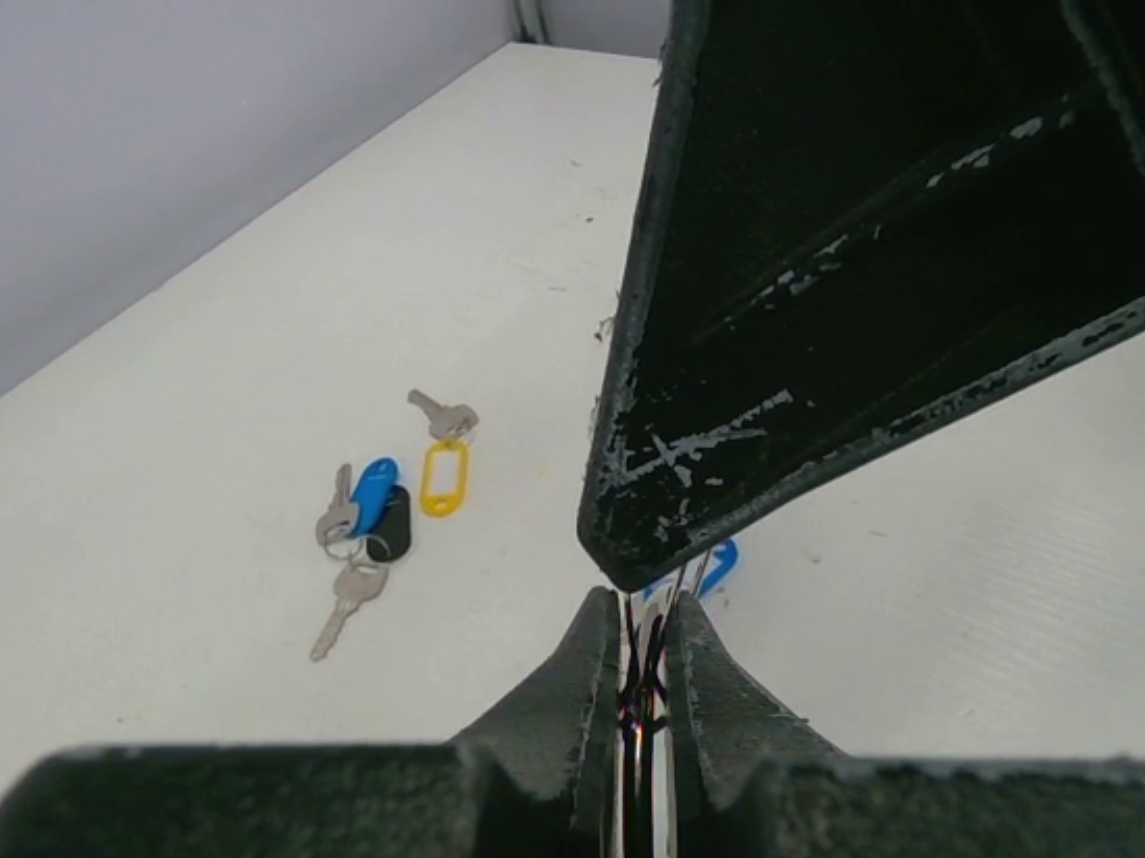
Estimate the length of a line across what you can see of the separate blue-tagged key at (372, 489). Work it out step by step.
Actual size ≈ 4.5 cm
Opposite edges: (350, 536), (388, 459)
Apparent size = √((388 - 350)² + (536 - 459)²) = 86 px
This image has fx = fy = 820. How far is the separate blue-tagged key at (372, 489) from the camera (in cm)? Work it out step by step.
Depth = focal length · actual size / apparent size = 820 · 4.5 / 86 = 42.9 cm
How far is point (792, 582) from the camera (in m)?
0.345
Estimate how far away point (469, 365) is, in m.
0.467
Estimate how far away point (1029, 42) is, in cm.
8.1
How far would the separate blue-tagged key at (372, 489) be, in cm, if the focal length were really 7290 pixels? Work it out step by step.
Depth = focal length · actual size / apparent size = 7290 · 4.5 / 86 = 381.5 cm
